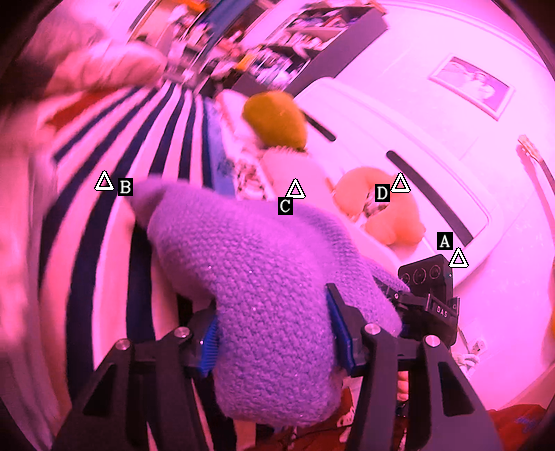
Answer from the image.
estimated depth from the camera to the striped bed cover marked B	10 inches
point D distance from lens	29 inches
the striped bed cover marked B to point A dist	40 inches
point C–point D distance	17 inches
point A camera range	22 inches
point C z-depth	26 inches
